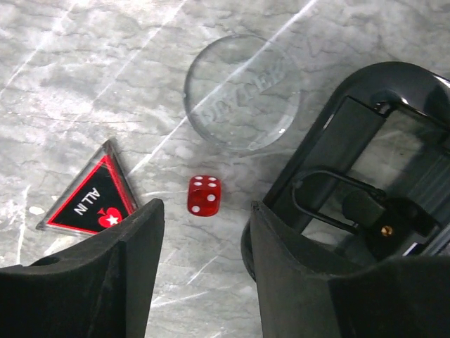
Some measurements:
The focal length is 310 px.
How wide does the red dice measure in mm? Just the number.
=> 18
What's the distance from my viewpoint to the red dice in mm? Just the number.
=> 167
